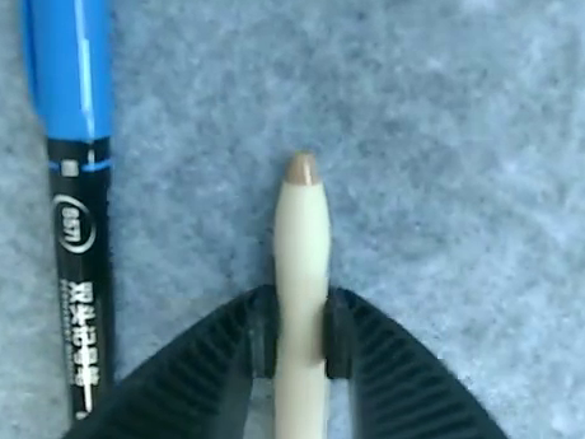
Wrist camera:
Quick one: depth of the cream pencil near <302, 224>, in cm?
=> 10.8
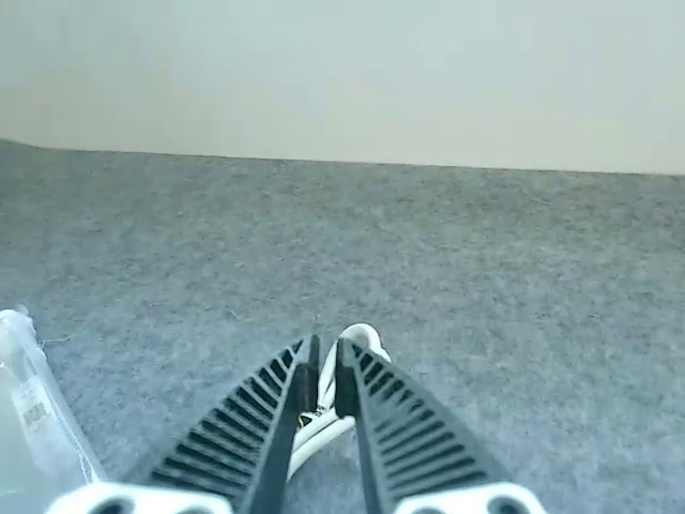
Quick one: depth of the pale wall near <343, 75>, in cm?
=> 43.2
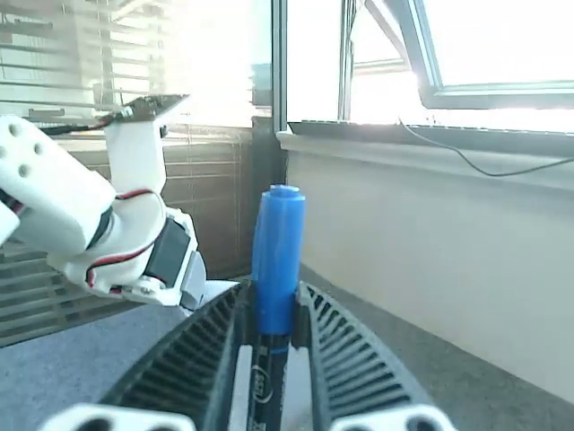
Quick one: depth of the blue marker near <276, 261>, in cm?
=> 12.0
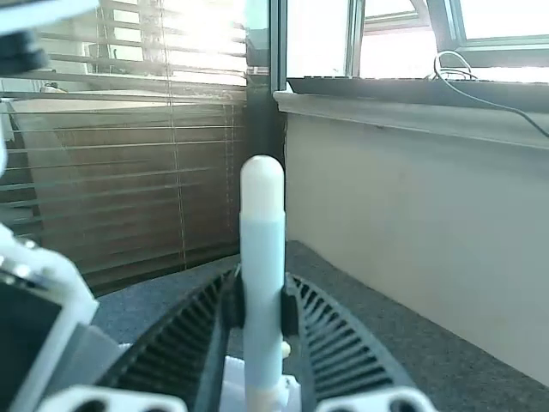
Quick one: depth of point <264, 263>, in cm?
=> 11.6
